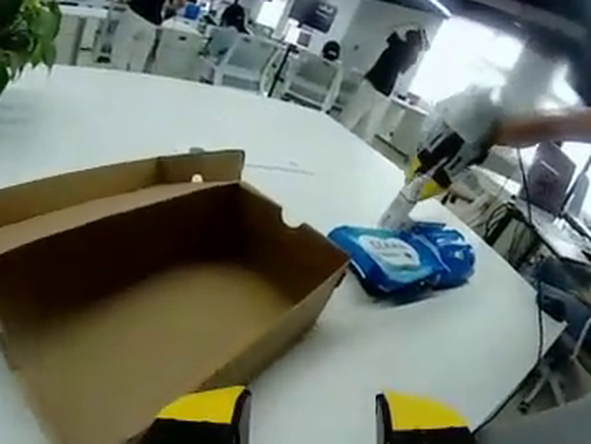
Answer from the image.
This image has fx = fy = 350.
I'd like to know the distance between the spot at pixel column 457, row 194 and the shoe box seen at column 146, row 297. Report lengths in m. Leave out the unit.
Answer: 2.89
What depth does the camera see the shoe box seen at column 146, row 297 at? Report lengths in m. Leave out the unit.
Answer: 0.31
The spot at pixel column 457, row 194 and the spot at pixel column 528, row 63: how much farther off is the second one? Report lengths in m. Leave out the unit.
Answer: 0.66
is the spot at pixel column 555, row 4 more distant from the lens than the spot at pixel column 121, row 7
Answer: Yep.
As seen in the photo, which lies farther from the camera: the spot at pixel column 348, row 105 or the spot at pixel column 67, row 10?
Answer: spot at pixel column 348, row 105
